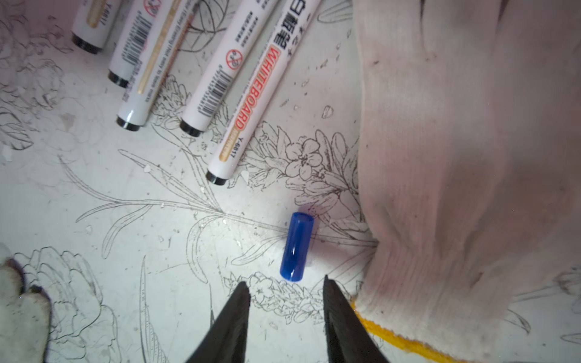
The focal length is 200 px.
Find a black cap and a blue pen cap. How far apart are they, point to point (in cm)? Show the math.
Black cap: at (192, 131), depth ≈ 11.3 cm
Blue pen cap: at (301, 221), depth ≈ 10.9 cm
Difference across the image ≈ 7.5 cm
Depth difference = 11.3 - 10.9 = 0.4 cm
Straight-line distance = √(difference across the image² + depth difference²) = √(7.5² + 0.4²) = 7.5 cm
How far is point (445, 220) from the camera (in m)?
0.100
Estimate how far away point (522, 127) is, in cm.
8.7
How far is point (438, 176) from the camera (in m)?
0.098
